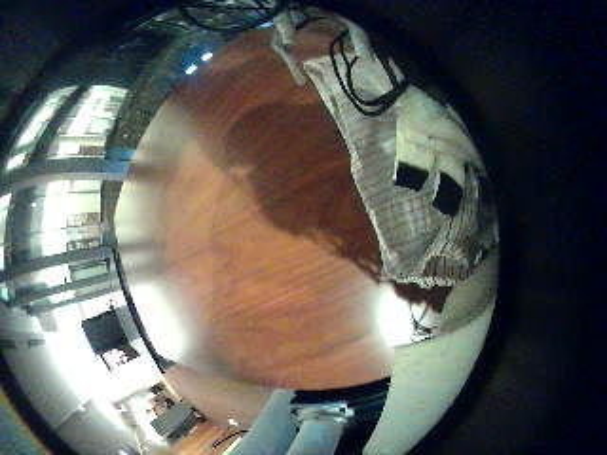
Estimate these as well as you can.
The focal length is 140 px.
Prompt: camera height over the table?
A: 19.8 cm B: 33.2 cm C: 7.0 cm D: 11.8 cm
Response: D

